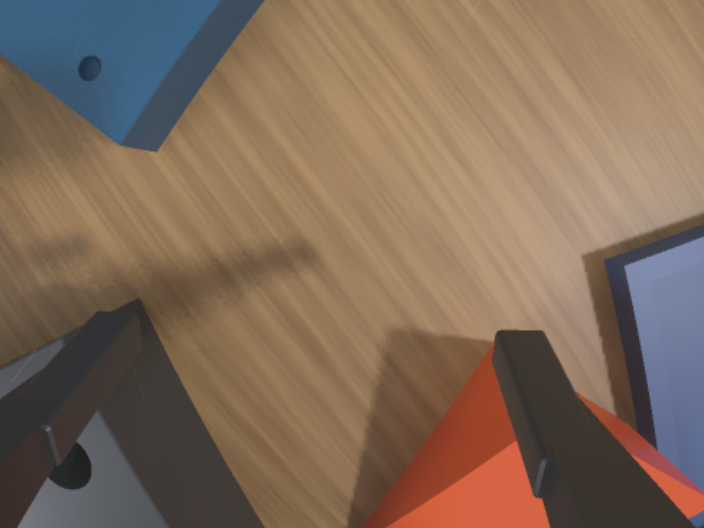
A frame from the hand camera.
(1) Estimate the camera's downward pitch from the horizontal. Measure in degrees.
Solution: 83°
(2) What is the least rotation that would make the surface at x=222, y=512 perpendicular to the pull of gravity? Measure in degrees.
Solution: 90°
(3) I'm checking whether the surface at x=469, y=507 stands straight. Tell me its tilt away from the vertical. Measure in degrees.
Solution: 57°
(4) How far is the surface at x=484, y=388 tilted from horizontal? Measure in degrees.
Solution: 90°
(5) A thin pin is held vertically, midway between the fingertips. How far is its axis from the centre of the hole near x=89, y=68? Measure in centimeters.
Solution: 9 cm
